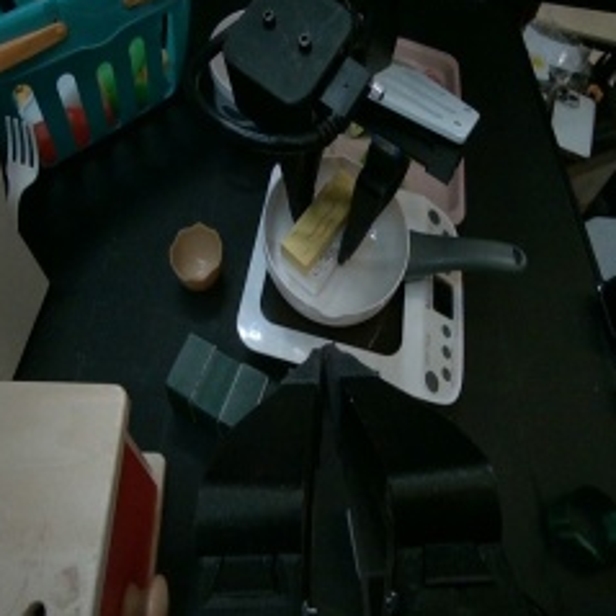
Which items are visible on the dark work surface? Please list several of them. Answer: A pan, a hot plate, a small cup, dark green blocks and a teal basket.
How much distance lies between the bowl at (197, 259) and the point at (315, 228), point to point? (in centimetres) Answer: approx. 11.4 cm
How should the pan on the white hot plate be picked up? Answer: It should be held firmly by its grey handle and kept level so that its contents do not fall out.
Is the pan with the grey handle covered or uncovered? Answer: Uncovered.
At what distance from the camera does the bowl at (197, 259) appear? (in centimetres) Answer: approx. 36.4 cm
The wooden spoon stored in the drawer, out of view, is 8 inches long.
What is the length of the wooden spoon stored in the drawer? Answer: The wooden spoon is 8 inches long.
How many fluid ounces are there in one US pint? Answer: 16 fluid ounces.
